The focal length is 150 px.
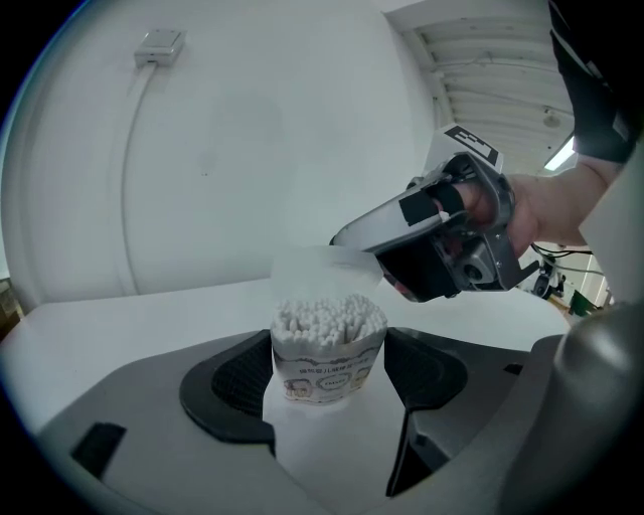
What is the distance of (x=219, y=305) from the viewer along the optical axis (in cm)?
20.4

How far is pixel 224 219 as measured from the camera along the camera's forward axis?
28.1 centimetres

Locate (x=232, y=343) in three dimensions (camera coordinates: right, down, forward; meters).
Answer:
(-0.057, 0.053, 0.078)

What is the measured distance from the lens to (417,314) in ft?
0.773

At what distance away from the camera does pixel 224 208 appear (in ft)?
0.902

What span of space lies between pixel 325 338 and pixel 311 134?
1.544ft

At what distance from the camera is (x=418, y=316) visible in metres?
0.232

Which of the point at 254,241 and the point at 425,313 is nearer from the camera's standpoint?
the point at 425,313

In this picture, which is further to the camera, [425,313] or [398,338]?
[425,313]

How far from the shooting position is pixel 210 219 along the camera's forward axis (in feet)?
0.860

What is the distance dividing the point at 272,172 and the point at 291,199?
0.270 ft

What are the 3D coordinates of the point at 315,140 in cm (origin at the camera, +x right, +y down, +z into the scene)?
(-2.9, -32.8, 36.3)

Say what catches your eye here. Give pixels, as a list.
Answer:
- cotton swab container (329, 361)
- lid (320, 271)

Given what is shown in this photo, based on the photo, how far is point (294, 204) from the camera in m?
0.383

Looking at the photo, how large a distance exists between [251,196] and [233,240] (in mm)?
105

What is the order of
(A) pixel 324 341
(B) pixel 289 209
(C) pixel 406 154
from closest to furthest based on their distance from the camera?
(A) pixel 324 341 → (B) pixel 289 209 → (C) pixel 406 154

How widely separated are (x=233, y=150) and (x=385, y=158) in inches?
24.02

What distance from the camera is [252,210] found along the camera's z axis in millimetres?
315
